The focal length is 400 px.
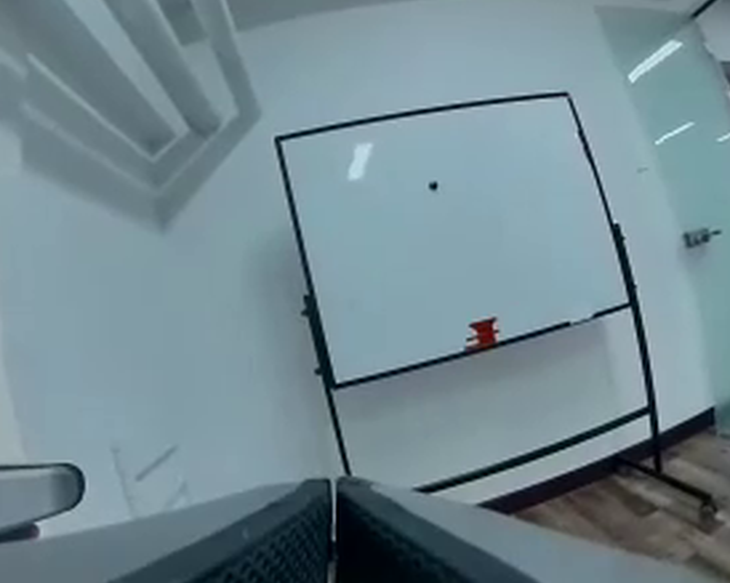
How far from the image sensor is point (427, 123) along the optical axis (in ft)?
4.642

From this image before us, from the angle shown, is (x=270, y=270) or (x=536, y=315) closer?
(x=536, y=315)

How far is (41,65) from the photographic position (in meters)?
0.841

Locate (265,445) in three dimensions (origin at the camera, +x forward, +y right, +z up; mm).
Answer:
(1592, -409, -645)

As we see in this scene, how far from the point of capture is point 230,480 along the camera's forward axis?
1567 mm

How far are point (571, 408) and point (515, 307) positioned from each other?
0.703 metres

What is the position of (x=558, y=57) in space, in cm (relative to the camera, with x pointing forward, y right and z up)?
(183.5, 102.8, 121.7)

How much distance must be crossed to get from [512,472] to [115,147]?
2.123 meters

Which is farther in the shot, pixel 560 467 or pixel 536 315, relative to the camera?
pixel 560 467

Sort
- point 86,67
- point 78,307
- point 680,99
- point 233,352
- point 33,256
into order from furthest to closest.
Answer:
point 680,99 → point 233,352 → point 86,67 → point 78,307 → point 33,256

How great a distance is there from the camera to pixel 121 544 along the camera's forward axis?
0.071 m

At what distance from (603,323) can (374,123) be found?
1.372 metres

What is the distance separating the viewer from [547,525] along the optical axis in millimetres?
1502

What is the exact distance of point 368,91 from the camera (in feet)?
5.708

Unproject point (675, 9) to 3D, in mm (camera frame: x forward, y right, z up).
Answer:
(1965, 2078, 1828)

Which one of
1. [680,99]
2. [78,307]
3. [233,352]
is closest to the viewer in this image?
[78,307]

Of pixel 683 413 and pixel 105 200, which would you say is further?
pixel 683 413

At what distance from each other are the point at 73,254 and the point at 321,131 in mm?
905

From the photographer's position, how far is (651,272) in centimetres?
178.0

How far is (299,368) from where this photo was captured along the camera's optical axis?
1.628 meters

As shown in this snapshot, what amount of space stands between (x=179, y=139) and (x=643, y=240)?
7.456ft

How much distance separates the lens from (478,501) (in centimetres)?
167.2

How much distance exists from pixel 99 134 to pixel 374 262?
106.4 cm
